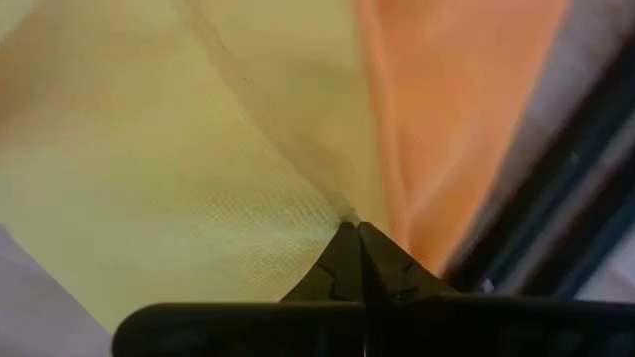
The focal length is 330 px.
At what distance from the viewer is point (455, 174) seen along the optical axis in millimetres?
181

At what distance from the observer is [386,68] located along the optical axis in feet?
0.525

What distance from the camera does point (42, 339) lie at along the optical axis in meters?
0.182

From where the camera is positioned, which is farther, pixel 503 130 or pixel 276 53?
pixel 503 130

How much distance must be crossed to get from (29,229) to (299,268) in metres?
0.138

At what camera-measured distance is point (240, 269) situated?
15.3 centimetres

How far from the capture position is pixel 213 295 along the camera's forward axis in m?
0.159

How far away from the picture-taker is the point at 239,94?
152 mm

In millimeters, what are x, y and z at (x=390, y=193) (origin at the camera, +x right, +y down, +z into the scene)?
(38, 8, 170)

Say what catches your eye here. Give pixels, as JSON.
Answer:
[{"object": "yellow towel", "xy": [336, 210]}]

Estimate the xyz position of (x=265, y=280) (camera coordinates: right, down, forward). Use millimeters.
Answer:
(-24, 47, 150)

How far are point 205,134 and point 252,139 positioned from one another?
0.072ft

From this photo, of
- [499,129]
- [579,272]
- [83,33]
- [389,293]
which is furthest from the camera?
[579,272]

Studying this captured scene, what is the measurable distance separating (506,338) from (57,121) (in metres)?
0.184

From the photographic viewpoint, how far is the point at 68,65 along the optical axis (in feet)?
0.466

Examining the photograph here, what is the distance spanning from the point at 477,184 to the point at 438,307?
161 mm

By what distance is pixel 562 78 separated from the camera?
0.193m
